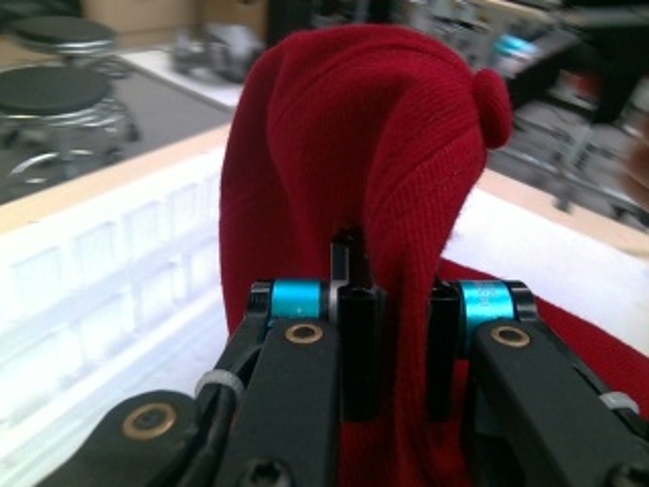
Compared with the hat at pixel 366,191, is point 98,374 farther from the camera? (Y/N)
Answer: Y.
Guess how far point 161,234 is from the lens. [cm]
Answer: Somewhere near 36 cm.
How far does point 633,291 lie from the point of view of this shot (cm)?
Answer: It's roughly 44 cm from the lens.
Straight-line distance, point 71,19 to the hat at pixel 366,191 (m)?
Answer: I get 1.90 m.
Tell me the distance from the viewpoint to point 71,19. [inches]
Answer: Approximately 62 in.
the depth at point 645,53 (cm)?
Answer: Somewhere near 15 cm.
